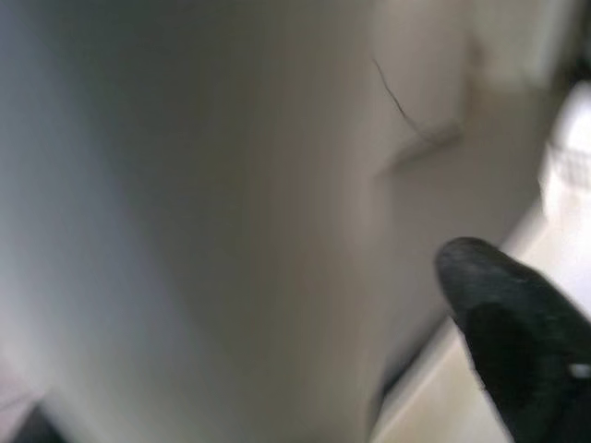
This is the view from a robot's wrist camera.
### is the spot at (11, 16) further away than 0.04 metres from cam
yes

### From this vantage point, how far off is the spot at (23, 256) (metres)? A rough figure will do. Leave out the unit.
0.10

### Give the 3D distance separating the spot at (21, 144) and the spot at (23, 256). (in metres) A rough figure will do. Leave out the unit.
0.03

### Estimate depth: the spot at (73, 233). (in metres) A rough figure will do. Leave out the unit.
0.10

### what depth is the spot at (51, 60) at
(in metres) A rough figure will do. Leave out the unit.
0.09

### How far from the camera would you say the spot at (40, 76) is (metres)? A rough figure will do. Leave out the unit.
0.09

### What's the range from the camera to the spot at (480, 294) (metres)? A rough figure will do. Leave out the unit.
0.08

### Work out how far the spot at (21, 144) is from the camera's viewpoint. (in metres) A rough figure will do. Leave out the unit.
0.09

